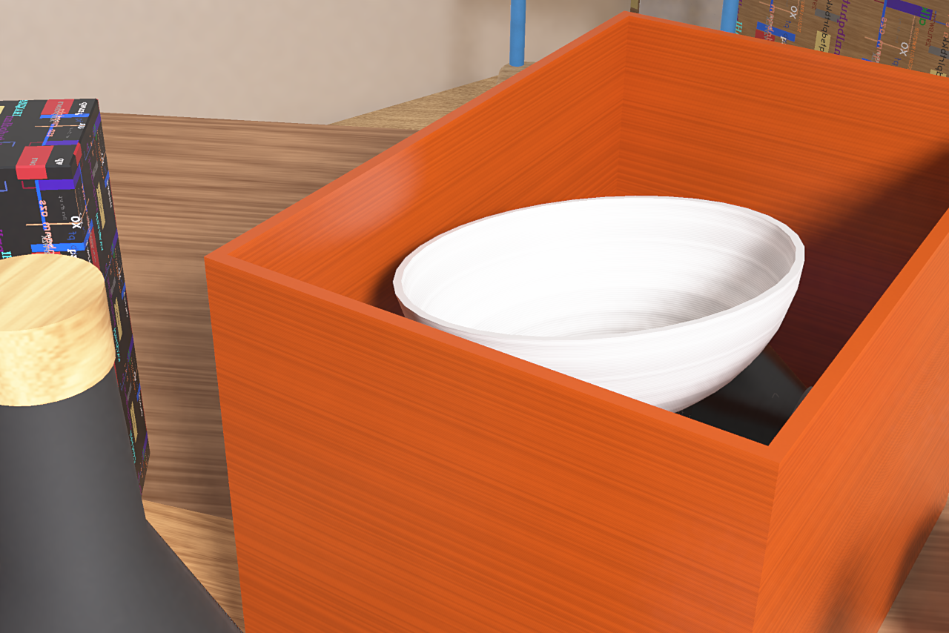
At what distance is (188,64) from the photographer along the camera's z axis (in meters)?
3.058

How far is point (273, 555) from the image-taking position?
49.2cm

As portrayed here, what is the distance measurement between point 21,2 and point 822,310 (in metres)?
2.452

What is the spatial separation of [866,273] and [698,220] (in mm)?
145

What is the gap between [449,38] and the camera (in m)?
3.519

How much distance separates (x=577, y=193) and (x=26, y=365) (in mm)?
432

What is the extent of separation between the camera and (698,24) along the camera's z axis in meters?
2.848

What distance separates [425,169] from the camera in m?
0.529

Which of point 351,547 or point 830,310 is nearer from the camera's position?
point 351,547

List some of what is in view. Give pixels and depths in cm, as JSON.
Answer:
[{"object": "bowl", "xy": [614, 290], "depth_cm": 54.6}]

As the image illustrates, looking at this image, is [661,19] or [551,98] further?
[661,19]

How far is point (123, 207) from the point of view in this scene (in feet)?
3.127

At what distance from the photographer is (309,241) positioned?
477 millimetres

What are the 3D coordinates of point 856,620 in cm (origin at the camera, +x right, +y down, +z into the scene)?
(15.4, 12.3, 53.7)

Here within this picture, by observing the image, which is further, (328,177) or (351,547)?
(328,177)

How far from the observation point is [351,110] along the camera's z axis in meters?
3.412

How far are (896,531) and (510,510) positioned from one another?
225mm

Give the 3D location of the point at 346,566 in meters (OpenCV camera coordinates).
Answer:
(-0.045, 0.088, 0.470)
